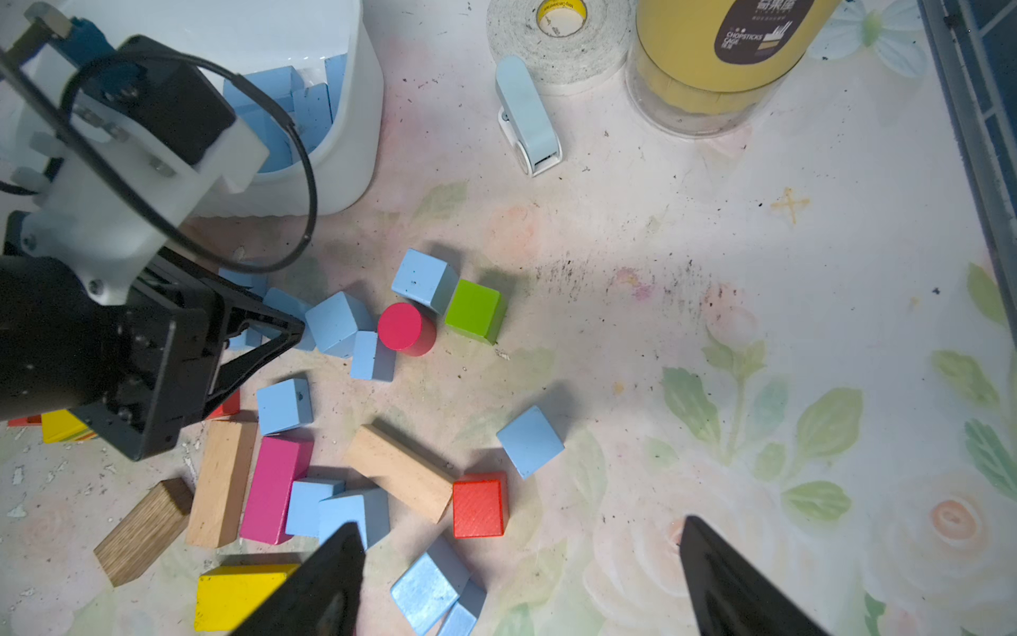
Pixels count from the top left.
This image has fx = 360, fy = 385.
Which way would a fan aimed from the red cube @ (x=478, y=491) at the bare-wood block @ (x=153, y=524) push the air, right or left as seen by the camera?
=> left
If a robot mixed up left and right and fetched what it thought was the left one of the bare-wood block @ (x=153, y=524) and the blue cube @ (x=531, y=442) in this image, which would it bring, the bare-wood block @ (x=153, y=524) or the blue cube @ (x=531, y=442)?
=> the blue cube
